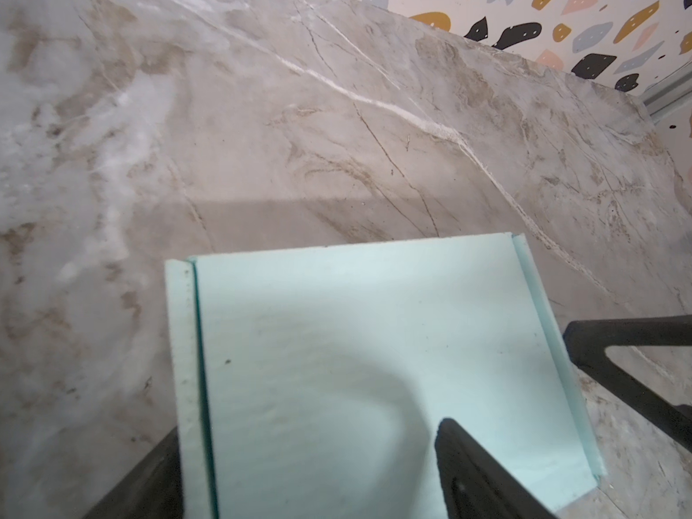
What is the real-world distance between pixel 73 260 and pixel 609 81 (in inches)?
24.94

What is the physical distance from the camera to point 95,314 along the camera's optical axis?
10.3cm

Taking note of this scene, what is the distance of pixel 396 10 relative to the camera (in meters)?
0.285

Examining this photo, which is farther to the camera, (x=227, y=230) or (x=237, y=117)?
(x=237, y=117)

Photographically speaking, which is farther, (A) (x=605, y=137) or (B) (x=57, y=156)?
(A) (x=605, y=137)

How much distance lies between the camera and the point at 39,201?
0.346 ft

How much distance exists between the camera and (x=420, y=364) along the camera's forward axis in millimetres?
110

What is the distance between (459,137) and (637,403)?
0.186m

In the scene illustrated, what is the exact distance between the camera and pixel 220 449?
0.248ft

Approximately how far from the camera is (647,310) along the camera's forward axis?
29.4 centimetres

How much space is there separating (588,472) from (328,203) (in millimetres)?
160

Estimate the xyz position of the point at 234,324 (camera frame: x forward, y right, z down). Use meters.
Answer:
(0.087, -0.034, 0.019)

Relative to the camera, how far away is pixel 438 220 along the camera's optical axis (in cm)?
20.7

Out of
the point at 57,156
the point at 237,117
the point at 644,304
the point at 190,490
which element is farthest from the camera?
the point at 644,304

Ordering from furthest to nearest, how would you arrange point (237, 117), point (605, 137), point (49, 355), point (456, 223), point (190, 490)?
point (605, 137) → point (456, 223) → point (237, 117) → point (49, 355) → point (190, 490)

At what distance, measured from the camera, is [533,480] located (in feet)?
0.384

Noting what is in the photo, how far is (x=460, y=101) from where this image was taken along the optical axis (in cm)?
26.7

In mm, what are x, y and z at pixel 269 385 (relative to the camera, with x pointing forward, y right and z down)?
(86, -23, 35)

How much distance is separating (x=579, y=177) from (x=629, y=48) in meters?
0.231

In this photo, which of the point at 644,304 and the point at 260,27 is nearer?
the point at 260,27

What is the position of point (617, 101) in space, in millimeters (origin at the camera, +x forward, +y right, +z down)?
(435, 344, -189)

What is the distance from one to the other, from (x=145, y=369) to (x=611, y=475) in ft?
0.913

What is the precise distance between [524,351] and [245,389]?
0.116m
